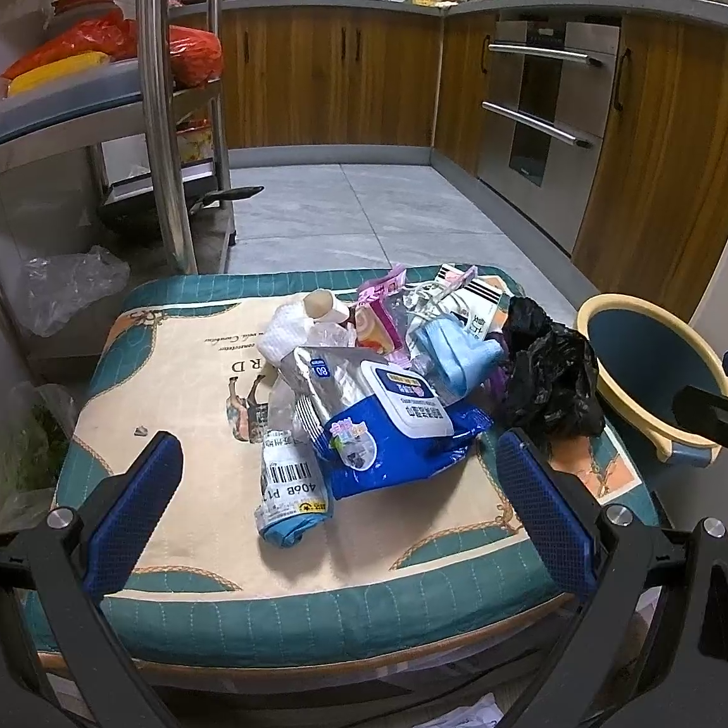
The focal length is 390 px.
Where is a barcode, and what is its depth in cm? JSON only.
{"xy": [282, 474], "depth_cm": 23.2}
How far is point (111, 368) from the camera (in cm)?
35.5
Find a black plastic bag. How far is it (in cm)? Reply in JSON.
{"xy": [549, 397], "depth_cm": 25.4}
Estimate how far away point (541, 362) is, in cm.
25.7
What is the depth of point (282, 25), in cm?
122.3
